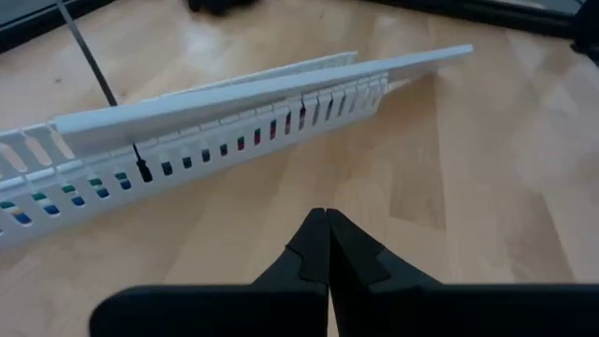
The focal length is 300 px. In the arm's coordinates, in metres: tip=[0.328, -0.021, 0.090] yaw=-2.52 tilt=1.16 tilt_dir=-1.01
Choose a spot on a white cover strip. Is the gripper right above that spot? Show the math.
White cover strip: pixel (253, 90)
Where the gripper would land: (297, 324)
Error right in the image ≈ -0.040 m
Error up in the image ≈ 0.117 m
Image right, in the arm's axes = (cos(yaw), sin(yaw)) = (cos(-2.52), sin(-2.52)) = (-0.813, -0.582)
Image up, in the arm's axes = (-sin(yaw), cos(yaw)) = (0.582, -0.813)
Move = error right × image right + error up × image up = -0.040 × (-0.813, -0.582) + 0.117 × (0.582, -0.813) = (0.101, -0.072) m
Goal = tip + move = (0.328, -0.021) + (0.101, -0.072) = (0.429, -0.093) m
Length of the move = √(0.101² + (-0.072)²) = 0.124 m
Lined up (within 0.02 m)? 0.124 ≥ 0.02, so no
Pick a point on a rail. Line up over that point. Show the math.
Rail: pixel (140, 168)
Where the gripper would land: (297, 324)
Error right in the image ≈ -0.115 m
Error up in the image ≈ 0.087 m
Image right, in the arm's axes = (cos(yaw), sin(yaw)) = (cos(-2.52), sin(-2.52)) = (-0.813, -0.582)
Image up, in the arm's axes = (-sin(yaw), cos(yaw)) = (0.582, -0.813)
Move = error right × image right + error up × image up = -0.115 × (-0.813, -0.582) + 0.087 × (0.582, -0.813) = (0.144, -0.004) m
Goal = tip + move = (0.328, -0.021) + (0.144, -0.004) = (0.472, -0.025) m
Length of the move = √(0.144² + (-0.004)²) = 0.144 m
Already lined up (within 0.02 m)? 0.144 ≥ 0.02, so no
